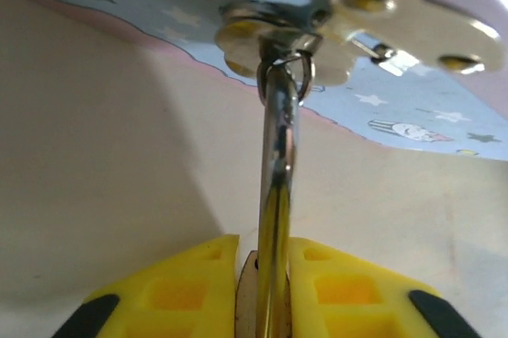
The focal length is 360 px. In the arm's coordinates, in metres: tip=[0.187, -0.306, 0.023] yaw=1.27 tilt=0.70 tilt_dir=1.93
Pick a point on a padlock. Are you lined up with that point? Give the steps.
Padlock: at (276, 176)
Spot straight below the gripper: (245, 244)
Error right in the picture ≈ -0.016 m, after correcting for the viewing angle (in raw pixels, the point is right of the landing spot)
Error up in the picture ≈ 0.027 m
Picture right, in the arm's axes = (cos(yaw), sin(yaw)) = (cos(1.27), sin(1.27)) = (0.296, 0.955)
Picture up, in the arm's axes = (-sin(yaw), cos(yaw)) = (-0.955, 0.296)
Move = error right · picture right + error up · picture up = -0.016 · (0.296, 0.955) + 0.027 · (-0.955, 0.296) = (-0.031, -0.007) m
Goal = tip + move = (0.187, -0.306) + (-0.031, -0.007) = (0.156, -0.313) m
Distance to move = √((-0.031)² + (-0.007)²) = 0.032 m
Lined up (within 0.02 m)? 0.032 ≥ 0.02, so no
